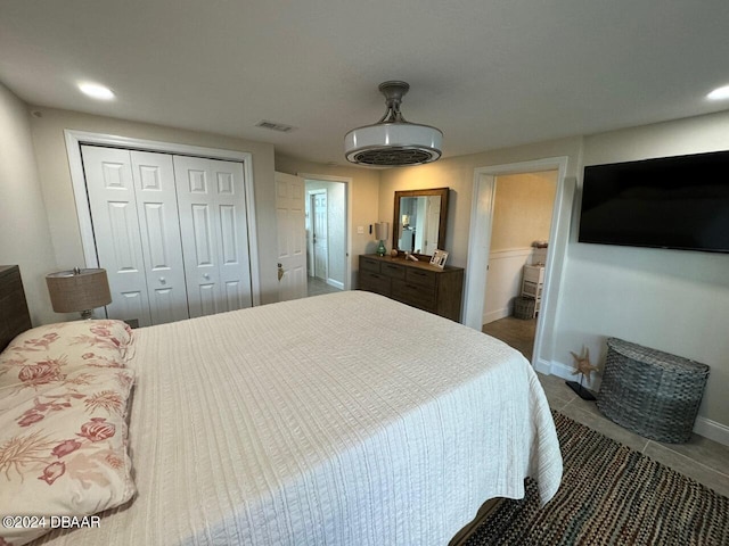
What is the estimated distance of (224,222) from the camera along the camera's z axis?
9.33 feet

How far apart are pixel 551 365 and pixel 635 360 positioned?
82 centimetres

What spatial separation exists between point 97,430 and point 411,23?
1674mm

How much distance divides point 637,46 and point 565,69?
0.86 feet

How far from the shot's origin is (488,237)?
3424mm

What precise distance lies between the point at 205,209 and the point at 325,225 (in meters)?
3.33

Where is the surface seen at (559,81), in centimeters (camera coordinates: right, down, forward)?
(103, -101, 150)

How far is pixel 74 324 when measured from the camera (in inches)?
51.4

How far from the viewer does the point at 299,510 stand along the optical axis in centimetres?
73

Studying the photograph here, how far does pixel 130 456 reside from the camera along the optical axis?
80 centimetres

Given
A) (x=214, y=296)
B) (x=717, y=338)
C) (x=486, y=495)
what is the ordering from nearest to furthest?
(x=486, y=495), (x=717, y=338), (x=214, y=296)

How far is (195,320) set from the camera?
185cm

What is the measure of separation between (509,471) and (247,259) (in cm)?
281

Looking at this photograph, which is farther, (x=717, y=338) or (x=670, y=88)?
(x=717, y=338)

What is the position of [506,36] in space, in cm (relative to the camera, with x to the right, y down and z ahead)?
(58, -96, 115)

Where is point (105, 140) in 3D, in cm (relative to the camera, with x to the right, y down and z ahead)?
(-203, -104, 221)

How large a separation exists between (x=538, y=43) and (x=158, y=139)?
9.05ft

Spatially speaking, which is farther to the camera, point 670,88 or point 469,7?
point 670,88

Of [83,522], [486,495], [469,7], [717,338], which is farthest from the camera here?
[717,338]

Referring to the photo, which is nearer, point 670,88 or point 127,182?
point 670,88

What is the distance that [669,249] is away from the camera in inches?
81.2

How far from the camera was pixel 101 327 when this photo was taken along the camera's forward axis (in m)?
1.35

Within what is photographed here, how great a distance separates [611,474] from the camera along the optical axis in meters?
1.71
